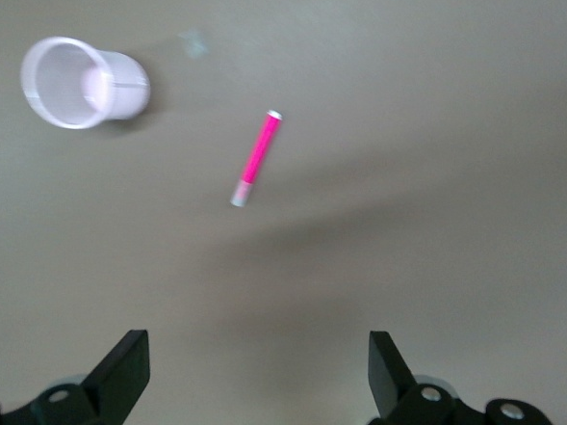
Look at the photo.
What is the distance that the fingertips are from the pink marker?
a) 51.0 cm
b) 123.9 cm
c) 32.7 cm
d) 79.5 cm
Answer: c) 32.7 cm
